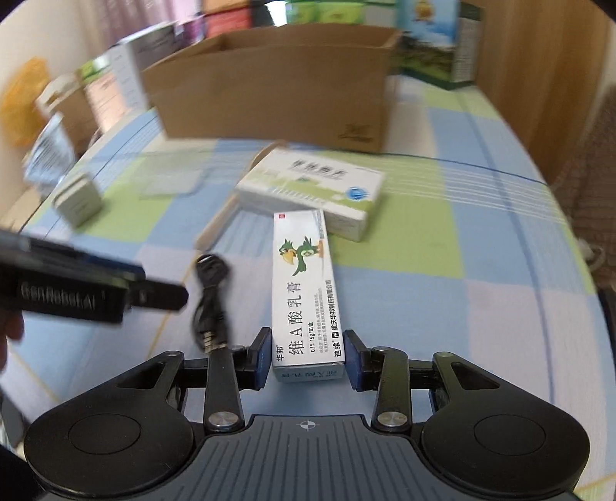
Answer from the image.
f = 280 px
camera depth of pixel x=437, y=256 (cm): 21.8
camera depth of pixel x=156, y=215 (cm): 27.7
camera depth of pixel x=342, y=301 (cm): 20.1
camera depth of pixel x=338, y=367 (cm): 13.0
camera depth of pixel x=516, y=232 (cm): 22.7
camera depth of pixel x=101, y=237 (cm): 26.6
